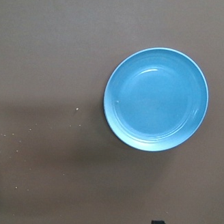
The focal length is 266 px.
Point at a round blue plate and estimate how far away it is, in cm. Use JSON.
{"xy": [156, 98], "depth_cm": 51.4}
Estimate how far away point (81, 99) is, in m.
0.518
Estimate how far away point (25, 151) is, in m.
0.543
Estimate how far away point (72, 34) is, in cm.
48.8
